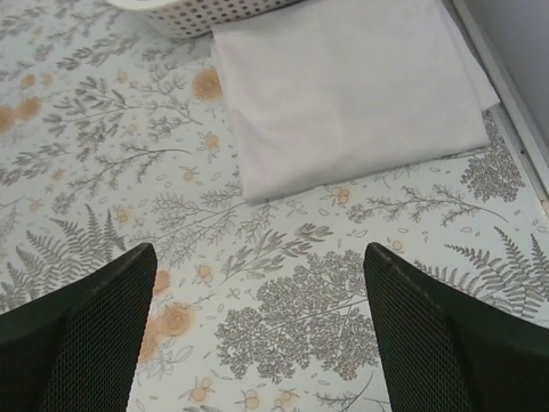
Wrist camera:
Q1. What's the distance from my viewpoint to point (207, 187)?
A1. 0.439 m

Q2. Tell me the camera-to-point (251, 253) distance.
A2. 0.413 m

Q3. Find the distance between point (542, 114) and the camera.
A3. 0.389 m

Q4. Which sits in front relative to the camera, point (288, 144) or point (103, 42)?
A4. point (288, 144)

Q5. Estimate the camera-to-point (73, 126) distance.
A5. 0.490 m

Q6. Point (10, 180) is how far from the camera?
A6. 0.488 m

